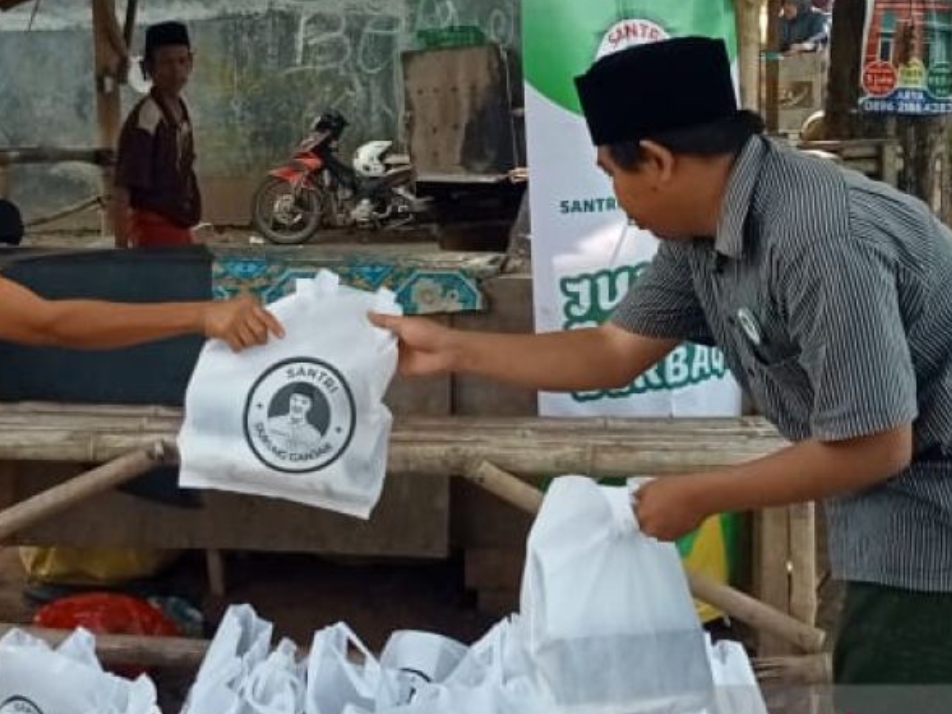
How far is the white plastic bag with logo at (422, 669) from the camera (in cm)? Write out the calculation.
Opposite edges: (379, 655), (466, 655)
Physical size ≈ 21.1 cm
Apparent size = 466 - 379 = 87 px
Focal length ≈ 1470 px
Distance = focal length · physical size / apparent size = 1470 · 21.1 / 87 = 356.5 cm
